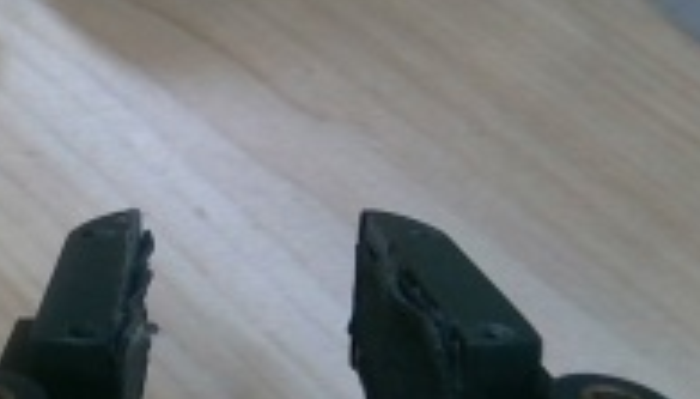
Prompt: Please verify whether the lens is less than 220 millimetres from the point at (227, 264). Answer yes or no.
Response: Yes

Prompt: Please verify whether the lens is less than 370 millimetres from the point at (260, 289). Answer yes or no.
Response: Yes

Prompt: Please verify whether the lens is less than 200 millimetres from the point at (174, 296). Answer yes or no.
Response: Yes

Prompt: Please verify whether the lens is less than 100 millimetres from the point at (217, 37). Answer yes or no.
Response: No

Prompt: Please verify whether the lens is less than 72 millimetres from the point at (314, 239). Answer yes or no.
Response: No

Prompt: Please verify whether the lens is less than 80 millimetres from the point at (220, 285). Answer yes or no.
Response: No

